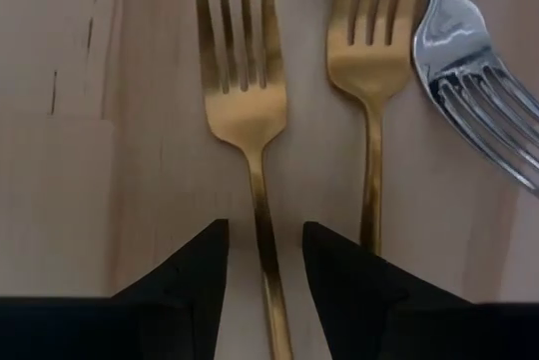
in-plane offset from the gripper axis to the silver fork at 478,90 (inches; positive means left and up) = (-2.5, 1.9)
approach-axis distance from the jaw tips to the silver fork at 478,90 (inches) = 0.3
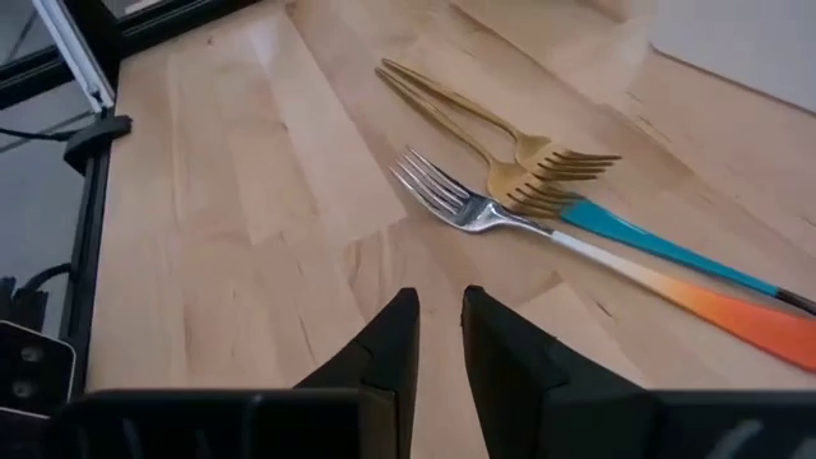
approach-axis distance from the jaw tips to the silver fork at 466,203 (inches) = 4.9
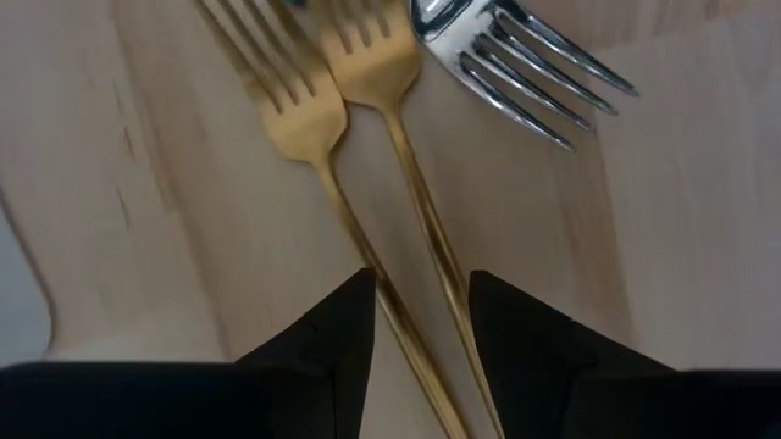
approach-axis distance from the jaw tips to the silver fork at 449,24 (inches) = 1.1
